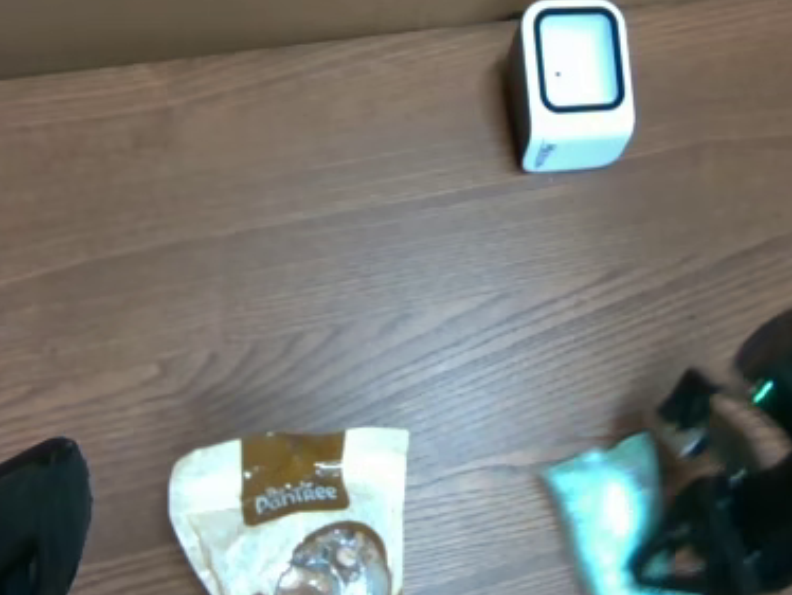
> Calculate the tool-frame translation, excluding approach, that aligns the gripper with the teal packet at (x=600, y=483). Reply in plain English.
The sideways and vertical offset from the gripper's axis to the teal packet at (x=600, y=483) is 11.2 centimeters to the right and 30.7 centimeters down.
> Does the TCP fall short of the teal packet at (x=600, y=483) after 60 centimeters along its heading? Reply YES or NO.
NO
